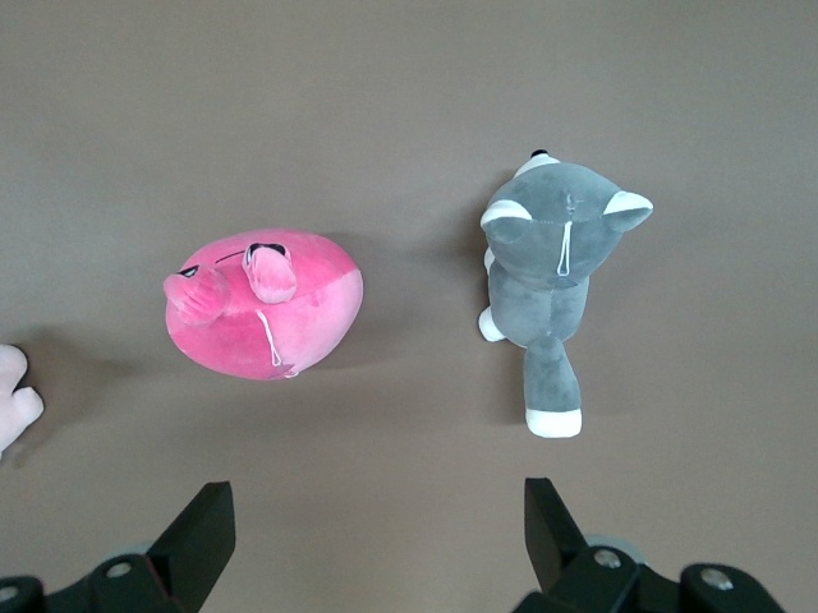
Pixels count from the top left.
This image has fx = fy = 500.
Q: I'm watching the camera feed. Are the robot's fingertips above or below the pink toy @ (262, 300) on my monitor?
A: The robot's fingertips appear below the pink toy @ (262, 300) in the shot.
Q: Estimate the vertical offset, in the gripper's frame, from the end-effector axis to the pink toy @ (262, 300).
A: Move 4.0 centimetres up.
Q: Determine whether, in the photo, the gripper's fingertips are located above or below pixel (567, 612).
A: In the photo, the gripper's fingertips are above pixel (567, 612).
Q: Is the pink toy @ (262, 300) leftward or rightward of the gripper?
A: Confirmed: left.
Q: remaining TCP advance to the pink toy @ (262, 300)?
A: It's 22.6 centimetres.
